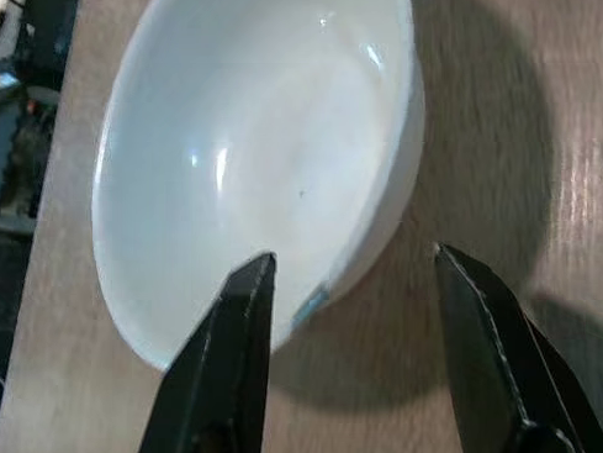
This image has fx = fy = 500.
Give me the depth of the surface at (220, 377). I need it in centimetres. 7.3 centimetres
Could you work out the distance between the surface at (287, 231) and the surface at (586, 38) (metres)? 0.110 metres
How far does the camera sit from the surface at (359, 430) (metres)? 0.156 metres
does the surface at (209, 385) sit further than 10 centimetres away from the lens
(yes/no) No
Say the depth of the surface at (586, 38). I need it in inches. 4.8 inches
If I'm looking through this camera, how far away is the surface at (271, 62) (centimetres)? 19.4 centimetres
